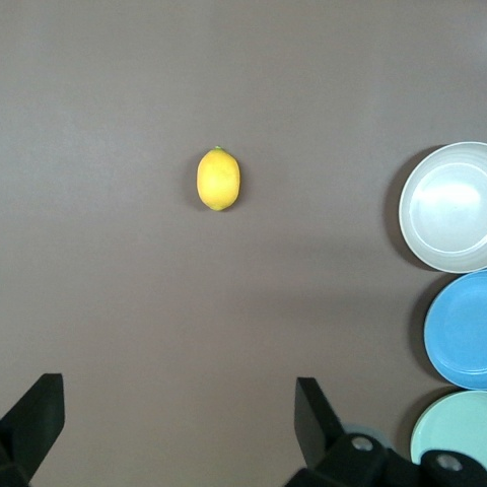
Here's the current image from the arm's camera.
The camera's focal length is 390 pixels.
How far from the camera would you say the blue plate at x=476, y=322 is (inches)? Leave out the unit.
24.7
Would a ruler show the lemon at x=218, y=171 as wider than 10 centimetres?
No.
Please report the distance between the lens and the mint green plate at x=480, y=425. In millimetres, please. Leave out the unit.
646
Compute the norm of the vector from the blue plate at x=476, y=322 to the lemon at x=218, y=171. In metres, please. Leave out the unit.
0.481
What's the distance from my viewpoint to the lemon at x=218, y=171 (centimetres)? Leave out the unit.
54.9
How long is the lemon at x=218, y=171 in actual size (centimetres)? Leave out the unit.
9.0
